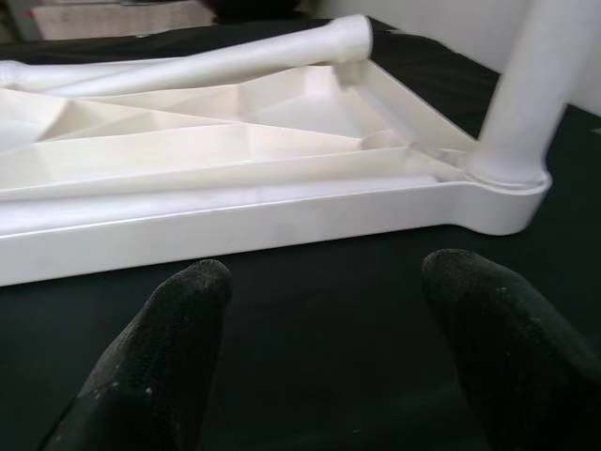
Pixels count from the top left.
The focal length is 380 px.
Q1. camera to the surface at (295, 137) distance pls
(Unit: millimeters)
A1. Looks like 260 millimeters.

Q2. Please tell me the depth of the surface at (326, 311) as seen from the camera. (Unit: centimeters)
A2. It's 20.5 centimeters away.

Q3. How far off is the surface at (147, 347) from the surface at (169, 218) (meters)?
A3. roughly 0.159 meters

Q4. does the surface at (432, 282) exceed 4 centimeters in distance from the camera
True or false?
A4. True.

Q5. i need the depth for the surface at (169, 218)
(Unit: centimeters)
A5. 21.1 centimeters, roughly.

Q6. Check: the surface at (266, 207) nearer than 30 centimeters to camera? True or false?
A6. True.

